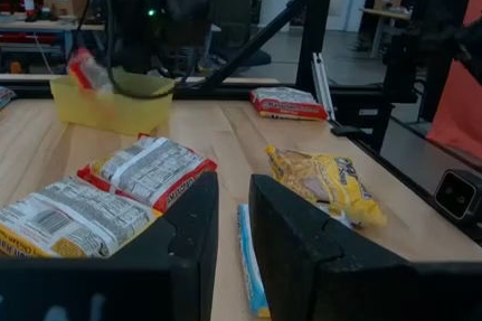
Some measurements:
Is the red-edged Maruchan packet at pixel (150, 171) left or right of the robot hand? Left.
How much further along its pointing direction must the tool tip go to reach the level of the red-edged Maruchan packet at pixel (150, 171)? 27.6 centimetres.
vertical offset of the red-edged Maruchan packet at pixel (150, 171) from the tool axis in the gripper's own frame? Down by 13.2 centimetres.
